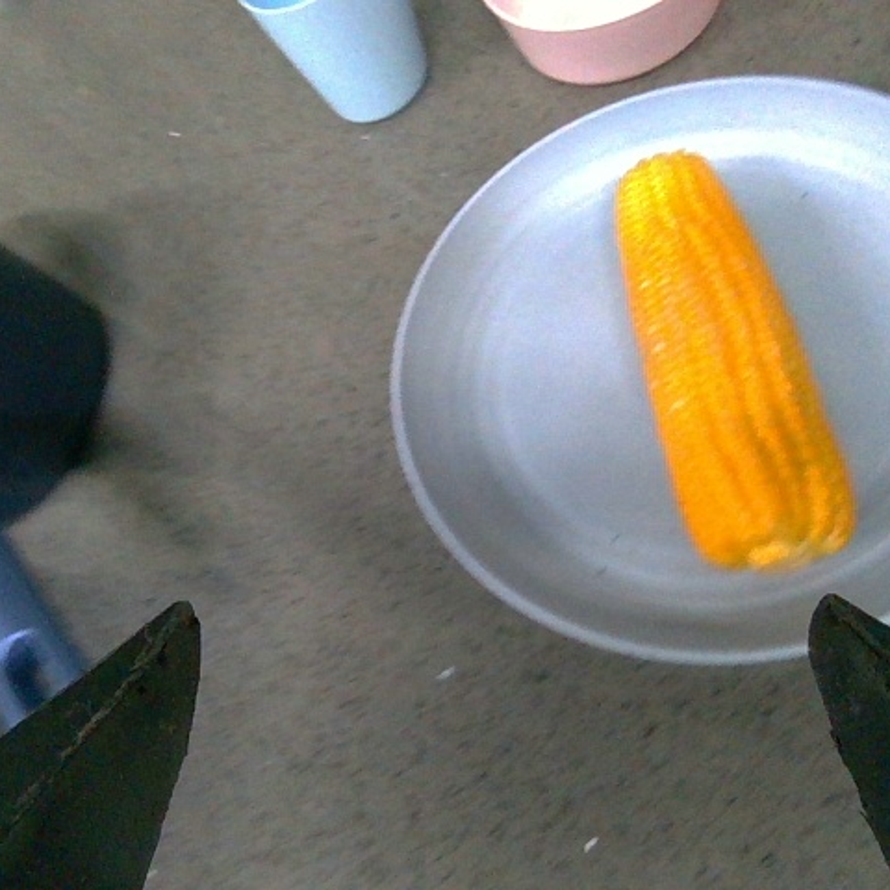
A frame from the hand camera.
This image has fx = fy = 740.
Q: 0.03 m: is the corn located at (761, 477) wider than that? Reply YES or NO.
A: YES
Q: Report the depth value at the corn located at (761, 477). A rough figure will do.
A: Maybe 8 in.
